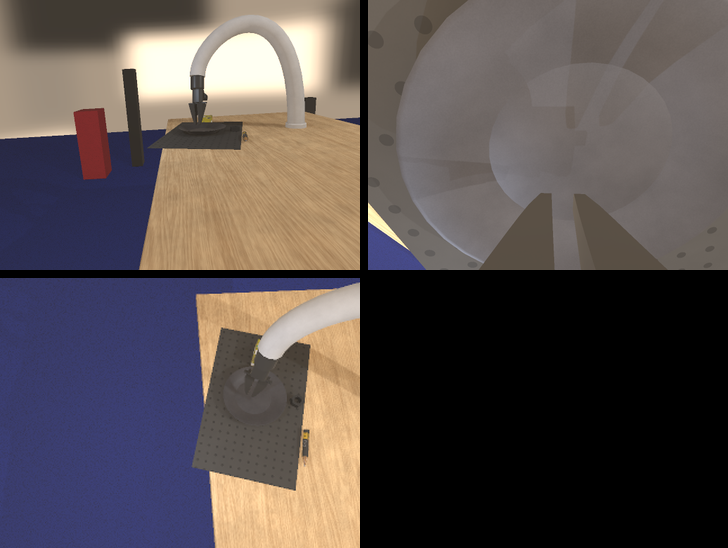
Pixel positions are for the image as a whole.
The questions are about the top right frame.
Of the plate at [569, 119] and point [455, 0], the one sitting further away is the plate at [569, 119].
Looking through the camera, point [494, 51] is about 119 mm away.
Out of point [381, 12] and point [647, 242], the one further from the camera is point [647, 242].
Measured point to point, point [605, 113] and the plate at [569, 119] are 23 mm apart.
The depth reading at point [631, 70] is 139 mm.
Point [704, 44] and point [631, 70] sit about 37 mm from each other.
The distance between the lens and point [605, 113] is 151 mm.
